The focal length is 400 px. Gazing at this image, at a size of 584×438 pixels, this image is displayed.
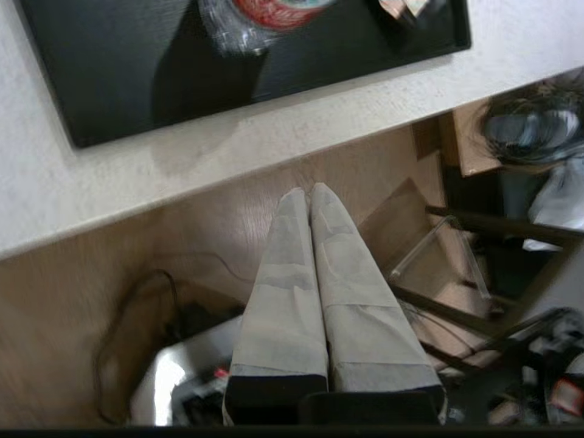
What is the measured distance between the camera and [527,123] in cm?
122.1

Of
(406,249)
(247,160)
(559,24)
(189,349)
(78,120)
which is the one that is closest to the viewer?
(78,120)

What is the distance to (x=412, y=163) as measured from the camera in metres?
1.437

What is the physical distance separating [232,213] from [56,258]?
47.4 cm

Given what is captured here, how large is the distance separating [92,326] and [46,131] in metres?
0.921

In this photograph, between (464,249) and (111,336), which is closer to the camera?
(111,336)

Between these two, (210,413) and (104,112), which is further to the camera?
(210,413)

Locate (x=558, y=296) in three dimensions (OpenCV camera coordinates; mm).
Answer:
(584, 171, 895)

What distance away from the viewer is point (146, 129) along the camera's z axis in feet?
0.901

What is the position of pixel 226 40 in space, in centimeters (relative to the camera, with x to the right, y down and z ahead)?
(-4.8, -12.9, 28.4)

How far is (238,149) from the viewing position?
314mm

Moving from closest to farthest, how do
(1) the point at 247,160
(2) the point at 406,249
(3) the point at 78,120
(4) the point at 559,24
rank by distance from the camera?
(3) the point at 78,120 → (1) the point at 247,160 → (4) the point at 559,24 → (2) the point at 406,249

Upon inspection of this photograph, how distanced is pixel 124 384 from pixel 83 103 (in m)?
1.050

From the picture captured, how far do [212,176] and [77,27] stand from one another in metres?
0.133

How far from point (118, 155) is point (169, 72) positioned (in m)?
0.070

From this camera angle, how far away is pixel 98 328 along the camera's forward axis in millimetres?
1028

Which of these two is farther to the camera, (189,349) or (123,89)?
(189,349)

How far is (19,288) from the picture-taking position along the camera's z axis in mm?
928

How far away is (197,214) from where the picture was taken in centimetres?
110.2

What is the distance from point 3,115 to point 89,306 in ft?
2.939

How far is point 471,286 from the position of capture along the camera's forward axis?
1.667 metres

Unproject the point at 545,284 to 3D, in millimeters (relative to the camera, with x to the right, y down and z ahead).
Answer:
(557, 144, 894)

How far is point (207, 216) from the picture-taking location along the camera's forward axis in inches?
43.95
